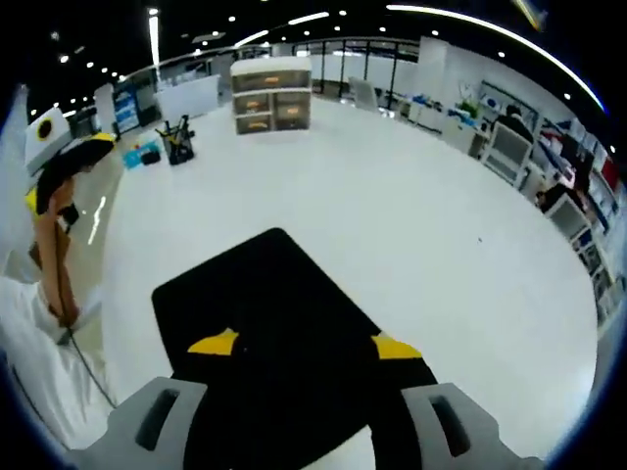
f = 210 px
Q: Tell me if the white desk at (411, 206) is nearer to the camera than 50 cm.
A: yes
Q: Based on this photo, what's the distance between the white desk at (411, 206) and the spot at (192, 197)?
A: about 40.9 cm
Q: ok so the spot at (297, 115) and the spot at (161, 183), which one is further away from the camera in this shot
A: the spot at (297, 115)
Q: In this image, which is closer: the spot at (192, 197) or the spot at (429, 295)?
A: the spot at (429, 295)
Q: Estimate the distance that separates the spot at (331, 81) and the spot at (438, 184).
A: about 649.7 cm
Q: How far away from the viewer does the spot at (473, 340) sit?
A: about 17.3 cm
